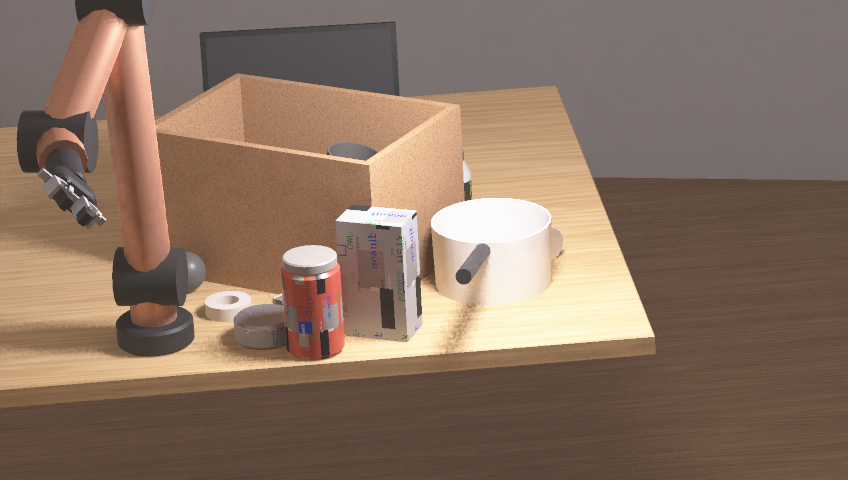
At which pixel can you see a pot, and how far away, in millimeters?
[492,251], 4191 millimeters

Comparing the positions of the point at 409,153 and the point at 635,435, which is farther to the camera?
the point at 635,435

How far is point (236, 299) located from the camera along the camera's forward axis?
4.251m

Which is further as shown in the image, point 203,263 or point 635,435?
point 635,435

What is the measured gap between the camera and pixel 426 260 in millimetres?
4324

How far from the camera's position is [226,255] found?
4.319 meters

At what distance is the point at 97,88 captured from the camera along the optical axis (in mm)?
3895

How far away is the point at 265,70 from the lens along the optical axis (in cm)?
479.4

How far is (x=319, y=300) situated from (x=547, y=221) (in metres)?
0.408

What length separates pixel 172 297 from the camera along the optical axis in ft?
13.438

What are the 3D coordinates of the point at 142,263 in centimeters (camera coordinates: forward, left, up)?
(408.4, 38.0, -3.2)

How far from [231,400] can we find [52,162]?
6.539ft

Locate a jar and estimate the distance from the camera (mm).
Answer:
(312, 302), 4045 mm

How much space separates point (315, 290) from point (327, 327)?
58mm

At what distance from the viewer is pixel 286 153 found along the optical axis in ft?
13.781

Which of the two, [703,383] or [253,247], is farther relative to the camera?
[703,383]

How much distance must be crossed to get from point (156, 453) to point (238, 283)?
129.8 cm

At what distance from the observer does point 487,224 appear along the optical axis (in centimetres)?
435.4

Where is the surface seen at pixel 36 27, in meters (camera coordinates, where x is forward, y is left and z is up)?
(6.822, 0.874, 0.479)
